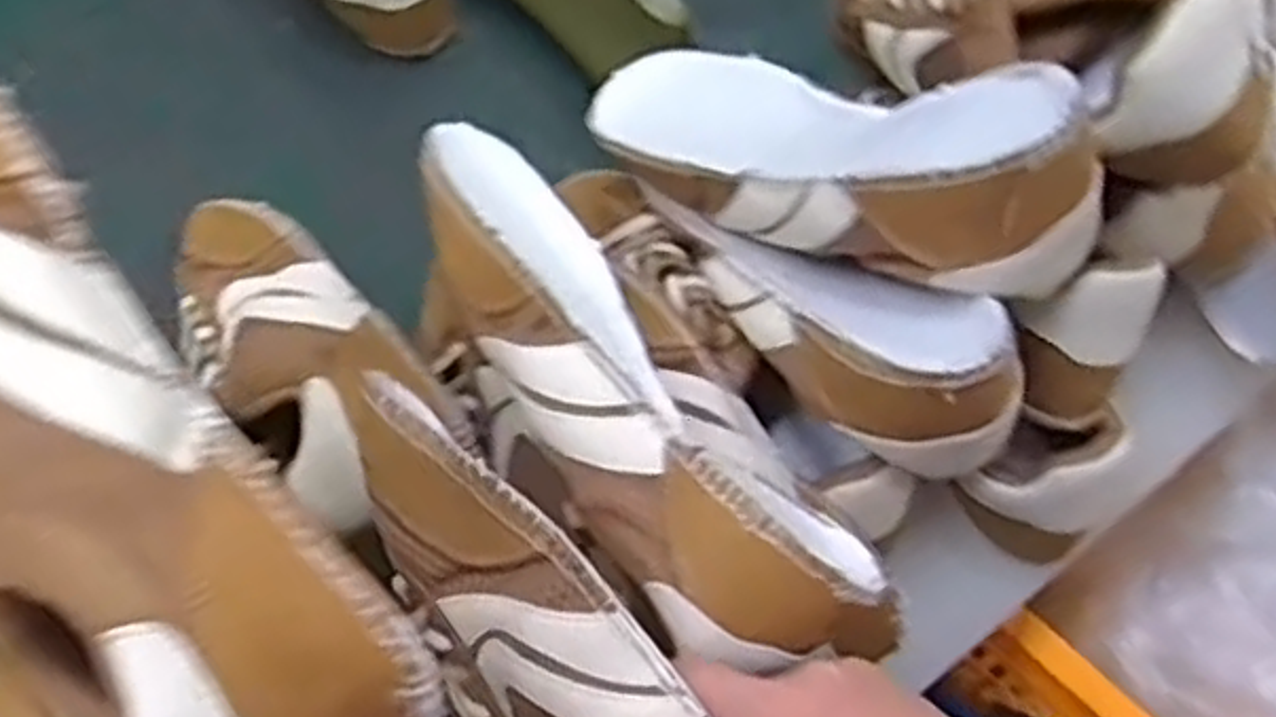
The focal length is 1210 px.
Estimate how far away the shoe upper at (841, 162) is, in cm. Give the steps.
Endpoints: (595, 143), (1101, 162)
Physical size ≈ 20.2 cm
Size in the image = √((1101 - 595)² + (162 - 143)²) = 506 px
Depth = focal length · physical size / size in the image = 1210 · 20.2 / 506 = 48.3 cm
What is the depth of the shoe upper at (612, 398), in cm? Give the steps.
Endpoints: (421, 138), (880, 659)
Physical size ≈ 24.1 cm
Size in the image = √((880 - 421)² + (659 - 138)²) = 694 px
Depth = focal length · physical size / size in the image = 1210 · 24.1 / 694 = 42.0 cm
